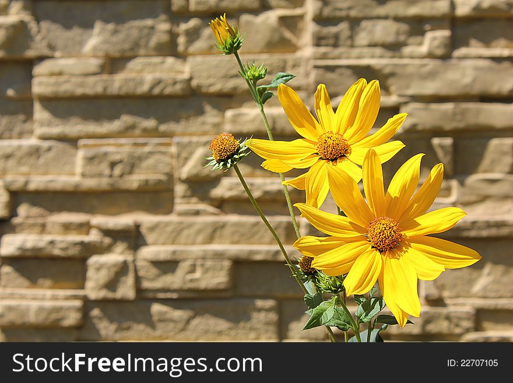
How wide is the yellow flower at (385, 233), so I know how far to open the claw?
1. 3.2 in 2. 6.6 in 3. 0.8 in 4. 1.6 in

1

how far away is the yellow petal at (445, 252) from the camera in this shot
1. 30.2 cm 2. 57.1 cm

1

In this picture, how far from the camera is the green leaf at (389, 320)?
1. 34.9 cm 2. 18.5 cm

1

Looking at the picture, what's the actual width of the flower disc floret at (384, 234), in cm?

1.6 cm

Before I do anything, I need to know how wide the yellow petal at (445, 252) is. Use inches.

0.4 in

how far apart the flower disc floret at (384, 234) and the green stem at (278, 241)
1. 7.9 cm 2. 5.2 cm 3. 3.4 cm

2

